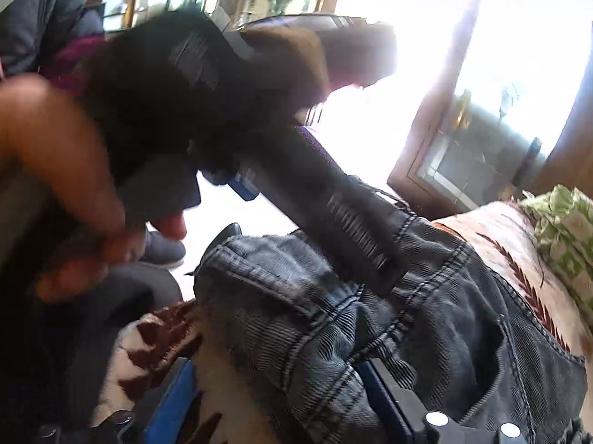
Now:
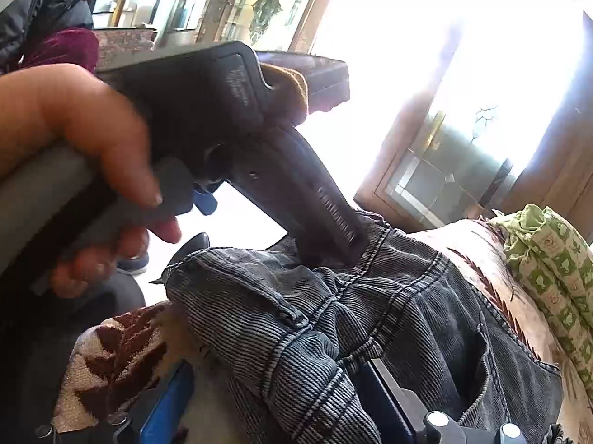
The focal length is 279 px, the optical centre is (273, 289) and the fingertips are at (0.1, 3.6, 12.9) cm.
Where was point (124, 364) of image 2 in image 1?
[163, 355]
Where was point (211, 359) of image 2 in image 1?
[239, 351]
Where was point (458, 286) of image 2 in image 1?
[480, 276]
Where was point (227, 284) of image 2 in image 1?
[244, 286]
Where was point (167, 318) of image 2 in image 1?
[201, 313]
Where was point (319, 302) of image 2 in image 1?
[339, 296]
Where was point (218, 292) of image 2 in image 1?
[236, 292]
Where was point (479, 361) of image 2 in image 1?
[494, 355]
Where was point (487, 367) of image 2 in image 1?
[502, 361]
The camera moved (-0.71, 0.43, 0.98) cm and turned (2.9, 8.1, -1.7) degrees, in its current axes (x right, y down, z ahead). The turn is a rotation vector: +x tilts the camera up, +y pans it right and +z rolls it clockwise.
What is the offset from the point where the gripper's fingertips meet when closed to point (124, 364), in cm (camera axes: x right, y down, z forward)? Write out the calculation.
Same point in image 1: (163, 355)
Lens distortion: too large to triangulate
Depth by eye ≈ 11.5 cm
Right of the camera ≈ -7.1 cm
Down from the camera ≈ 3.6 cm
From the fingertips = (right, down, depth) - fingertips = (-7.1, 3.6, 11.5) - (0.1, 3.6, 12.9) = (-7.2, 0.0, -1.4) cm
Is that point where the fingertips would close? no
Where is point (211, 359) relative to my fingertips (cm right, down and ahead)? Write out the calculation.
Same point in image 1: (239, 351)
Lens distortion: too large to triangulate
Depth by eye ≈ 12.4 cm
Right of the camera ≈ -2.9 cm
Down from the camera ≈ 3.2 cm
From the fingertips = (right, down, depth) - fingertips = (-2.9, 3.2, 12.4) - (0.1, 3.6, 12.9) = (-3.0, -0.4, -0.5) cm
Is that point where the fingertips would close? maybe
